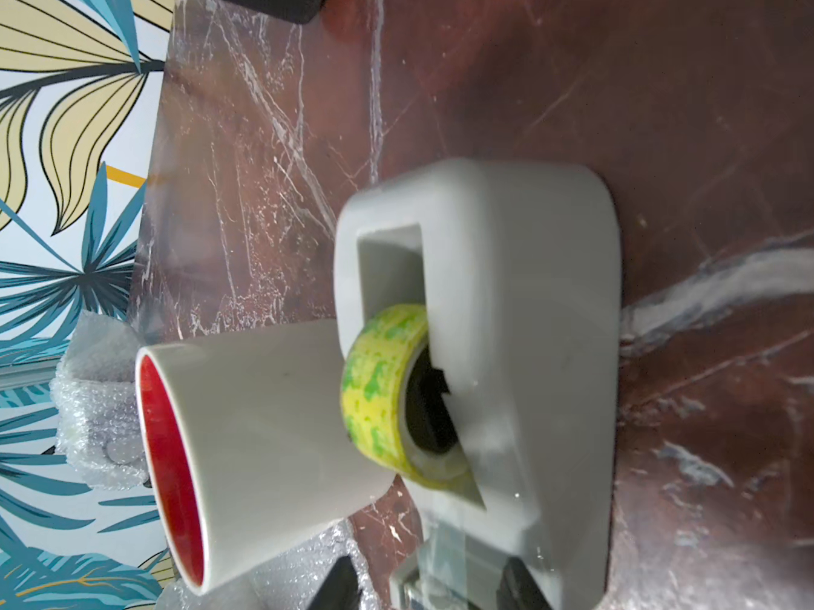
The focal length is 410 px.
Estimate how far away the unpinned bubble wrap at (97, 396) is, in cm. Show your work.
True size ≈ 20.1 cm
Endpoints: (94, 313), (101, 487)
Apparent size = √((101 − 94)² + (487 − 313)²) = 174 px
Depth = focal length × true size / apparent size = 410 × 20.1 / 174 = 47.4 cm
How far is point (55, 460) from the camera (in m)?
0.739
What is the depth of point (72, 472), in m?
0.746
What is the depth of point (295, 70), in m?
0.195
